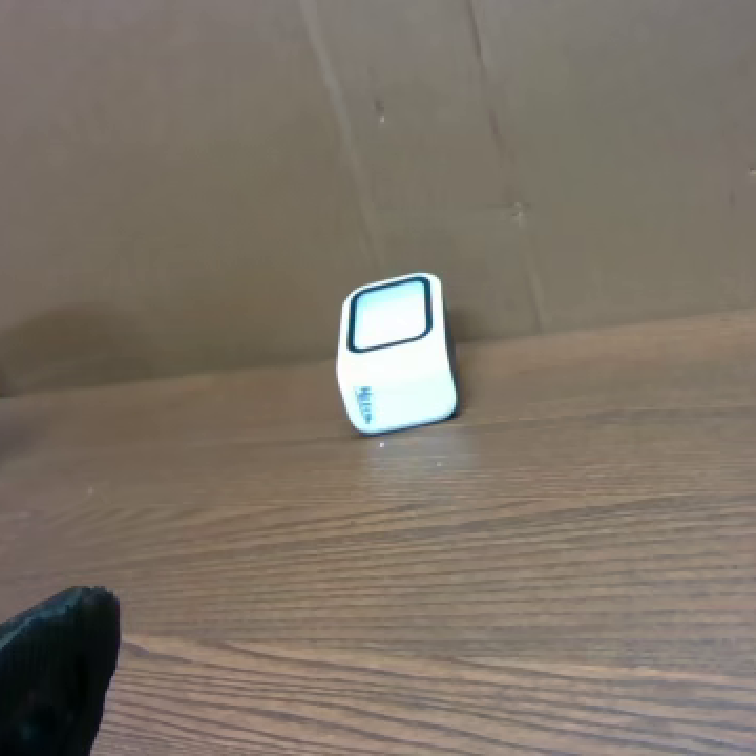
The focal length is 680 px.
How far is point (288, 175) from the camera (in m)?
0.660
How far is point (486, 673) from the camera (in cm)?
31.6
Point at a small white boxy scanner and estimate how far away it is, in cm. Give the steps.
Pixel: (397, 353)
Endpoints: (339, 364), (451, 343)
Span in pixels = √((451 - 339)² + (364 - 343)²) = 114 px
True span ≈ 9.0 cm
Depth = focal length · true span / span in pixels = 680 · 9.0 / 114 = 53.7 cm
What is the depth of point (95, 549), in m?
0.507
